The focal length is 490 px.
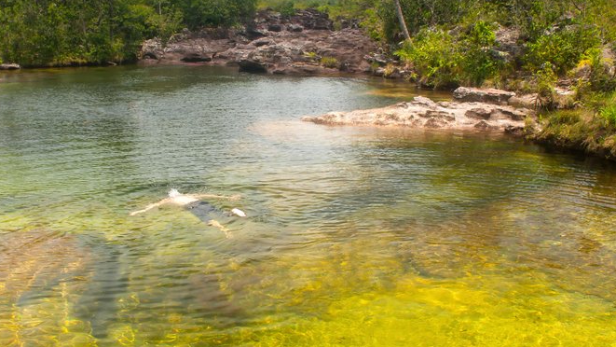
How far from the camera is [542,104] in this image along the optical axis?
22486 mm

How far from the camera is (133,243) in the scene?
9.65 metres

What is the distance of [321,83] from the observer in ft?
146

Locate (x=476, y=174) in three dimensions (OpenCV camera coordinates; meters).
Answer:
(5.22, 0.05, 15.31)

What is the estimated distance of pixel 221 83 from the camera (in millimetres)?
43297

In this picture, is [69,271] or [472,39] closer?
[69,271]

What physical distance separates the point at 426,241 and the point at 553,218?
355cm

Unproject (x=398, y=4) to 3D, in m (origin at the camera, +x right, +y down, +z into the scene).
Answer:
(9.34, -17.52, 51.14)

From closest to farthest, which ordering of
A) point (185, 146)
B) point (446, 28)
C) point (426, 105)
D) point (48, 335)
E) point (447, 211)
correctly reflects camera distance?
point (48, 335) → point (447, 211) → point (185, 146) → point (426, 105) → point (446, 28)

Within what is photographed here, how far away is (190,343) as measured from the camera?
6.35 metres

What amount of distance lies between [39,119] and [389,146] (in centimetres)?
1722

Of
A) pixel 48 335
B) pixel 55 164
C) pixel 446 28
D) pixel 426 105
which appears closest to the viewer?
pixel 48 335

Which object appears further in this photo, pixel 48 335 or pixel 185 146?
pixel 185 146

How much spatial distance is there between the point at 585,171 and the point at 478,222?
6.97m

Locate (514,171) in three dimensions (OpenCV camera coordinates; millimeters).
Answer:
(6556, -71, 15724)

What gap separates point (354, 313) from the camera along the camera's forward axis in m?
7.12

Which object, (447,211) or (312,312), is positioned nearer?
(312,312)

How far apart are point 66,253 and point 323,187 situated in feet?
22.4

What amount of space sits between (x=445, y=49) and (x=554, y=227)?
93.1 ft

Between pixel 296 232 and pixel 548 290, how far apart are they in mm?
4754

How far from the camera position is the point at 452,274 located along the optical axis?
840cm

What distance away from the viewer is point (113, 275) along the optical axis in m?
8.25

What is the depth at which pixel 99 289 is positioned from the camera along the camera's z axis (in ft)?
25.4
